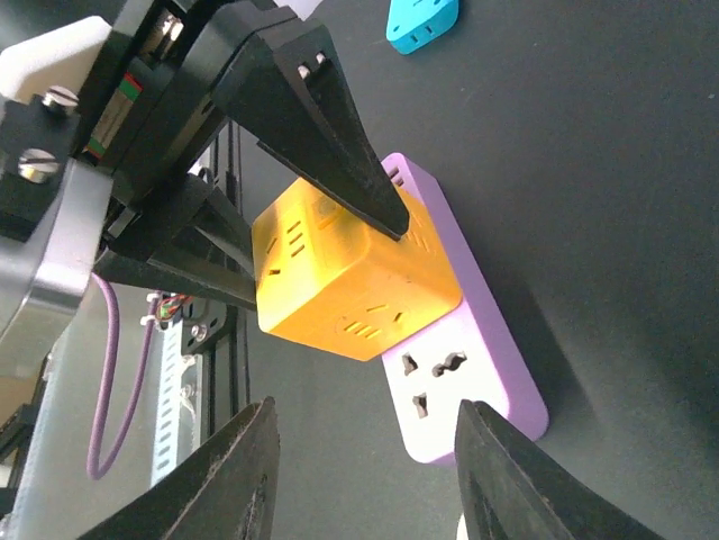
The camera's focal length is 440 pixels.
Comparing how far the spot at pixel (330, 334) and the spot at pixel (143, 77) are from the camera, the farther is the spot at pixel (330, 334).
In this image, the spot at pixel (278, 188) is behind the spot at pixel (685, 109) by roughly 21.9 cm.
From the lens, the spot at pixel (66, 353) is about 67.4 cm away.
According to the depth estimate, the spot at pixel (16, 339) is 8.9 cm from the camera.
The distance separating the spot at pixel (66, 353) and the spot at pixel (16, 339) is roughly 70.5 cm.
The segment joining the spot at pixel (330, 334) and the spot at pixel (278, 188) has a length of 24.9 cm.
